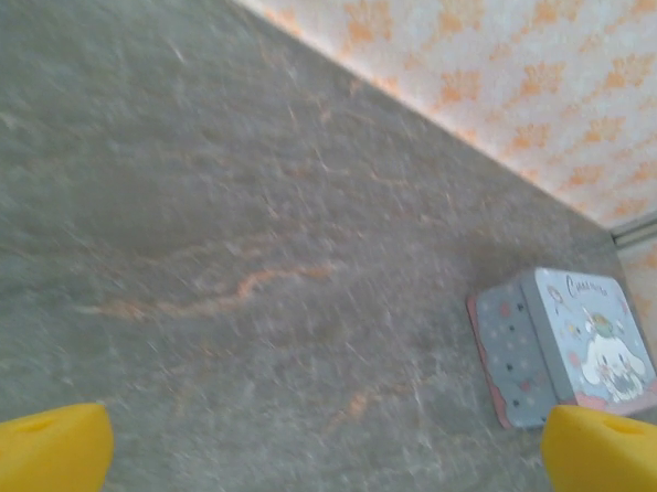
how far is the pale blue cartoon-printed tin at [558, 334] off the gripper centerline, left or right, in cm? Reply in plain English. Taken left-right from the claw, the pale blue cartoon-printed tin at [558, 334] is located 18.8 cm right.
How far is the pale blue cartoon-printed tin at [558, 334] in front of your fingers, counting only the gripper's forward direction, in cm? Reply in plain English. In the pointing direction, the distance still to close between the jaws and the pale blue cartoon-printed tin at [558, 334] is 22.3 cm.
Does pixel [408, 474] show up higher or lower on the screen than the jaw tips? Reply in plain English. Pixel [408, 474] is lower in the picture.
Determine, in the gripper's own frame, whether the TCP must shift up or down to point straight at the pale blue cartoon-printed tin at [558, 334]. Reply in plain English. For pointing at the pale blue cartoon-printed tin at [558, 334], the required vertical shift in the tool frame is down.
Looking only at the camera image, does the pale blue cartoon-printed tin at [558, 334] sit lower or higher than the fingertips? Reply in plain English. The pale blue cartoon-printed tin at [558, 334] is higher in the camera image.
